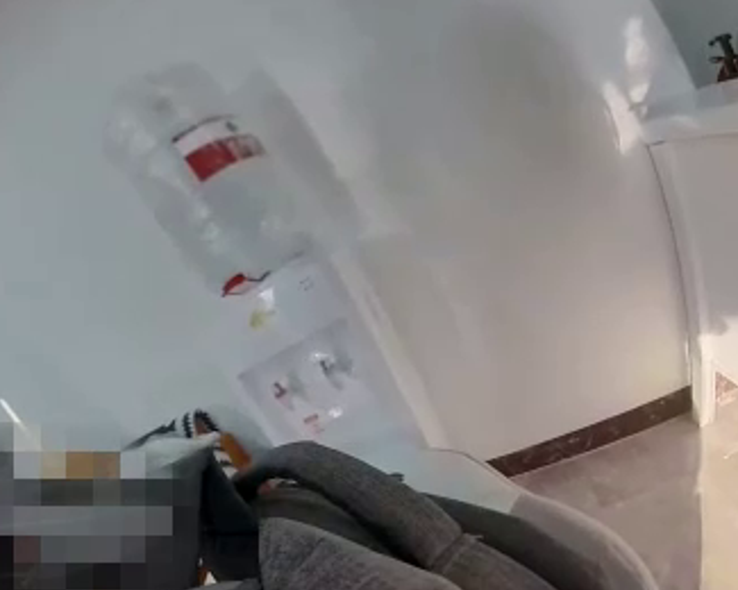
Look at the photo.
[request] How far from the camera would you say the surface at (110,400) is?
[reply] approximately 101 centimetres
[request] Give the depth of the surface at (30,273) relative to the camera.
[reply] approximately 89 centimetres
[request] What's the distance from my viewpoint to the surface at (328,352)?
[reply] approximately 59 centimetres
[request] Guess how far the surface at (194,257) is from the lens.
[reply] approximately 63 centimetres
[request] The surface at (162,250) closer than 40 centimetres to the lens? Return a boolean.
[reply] false
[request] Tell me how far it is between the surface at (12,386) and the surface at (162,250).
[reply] approximately 119 centimetres
